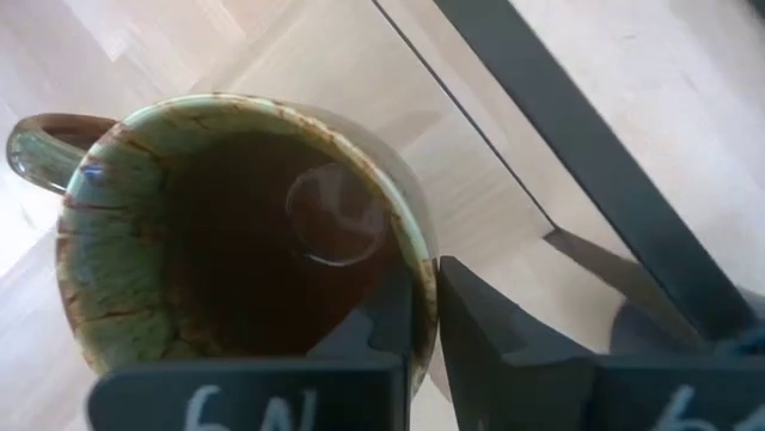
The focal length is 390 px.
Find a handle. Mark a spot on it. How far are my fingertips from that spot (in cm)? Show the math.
Where the fingertips would meet: at (419, 282), depth ~ 10.9 cm
Handle: at (36, 144), depth ~ 10.8 cm
Ahead = object depth - fingertip depth = 10.8 - 10.9 = -0.1 cm
Right of the fingertips ~ -10.7 cm
Down from the fingertips ~ -3.9 cm
Distance = sqrt(ahead**2 + right**2 + down**2) = sqrt((-0.1)**2 + (-10.7)**2 + (-3.9)**2) = 11.4 cm
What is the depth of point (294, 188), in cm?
19.0
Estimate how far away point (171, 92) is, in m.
0.282
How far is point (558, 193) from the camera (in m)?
0.246
